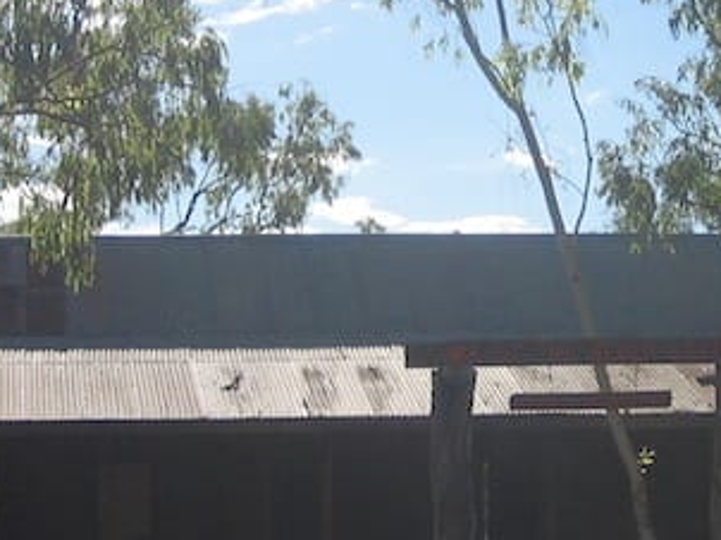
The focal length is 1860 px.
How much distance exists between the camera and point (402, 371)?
68.4 feet

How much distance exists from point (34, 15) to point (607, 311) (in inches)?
475

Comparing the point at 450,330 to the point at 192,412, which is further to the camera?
the point at 450,330

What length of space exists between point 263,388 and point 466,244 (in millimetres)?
5660

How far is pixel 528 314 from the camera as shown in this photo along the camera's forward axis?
23.7m

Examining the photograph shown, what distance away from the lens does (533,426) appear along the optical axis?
19392mm

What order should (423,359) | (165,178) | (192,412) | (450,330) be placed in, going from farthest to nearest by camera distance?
(450,330) → (192,412) → (165,178) → (423,359)

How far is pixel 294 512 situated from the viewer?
2169cm

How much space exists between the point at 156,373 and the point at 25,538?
2367 millimetres

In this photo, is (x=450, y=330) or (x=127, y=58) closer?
(x=127, y=58)

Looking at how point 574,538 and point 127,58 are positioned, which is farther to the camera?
point 574,538

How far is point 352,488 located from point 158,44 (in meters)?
9.02

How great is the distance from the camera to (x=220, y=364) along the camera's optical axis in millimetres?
21090

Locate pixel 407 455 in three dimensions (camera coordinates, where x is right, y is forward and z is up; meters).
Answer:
(0.54, 21.77, -2.16)

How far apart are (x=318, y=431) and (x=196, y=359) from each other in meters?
2.90

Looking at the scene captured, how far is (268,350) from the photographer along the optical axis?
2195 centimetres

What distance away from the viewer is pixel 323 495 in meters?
20.2

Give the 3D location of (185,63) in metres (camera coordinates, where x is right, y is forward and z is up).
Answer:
(-1.31, 13.95, 1.54)

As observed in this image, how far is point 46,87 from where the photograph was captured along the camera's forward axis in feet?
44.7

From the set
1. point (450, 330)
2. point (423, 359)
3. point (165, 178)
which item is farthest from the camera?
point (450, 330)

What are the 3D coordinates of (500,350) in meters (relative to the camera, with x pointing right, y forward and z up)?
(0.92, 12.22, -0.52)

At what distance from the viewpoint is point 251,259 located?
24.6 metres

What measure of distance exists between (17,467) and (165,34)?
330 inches
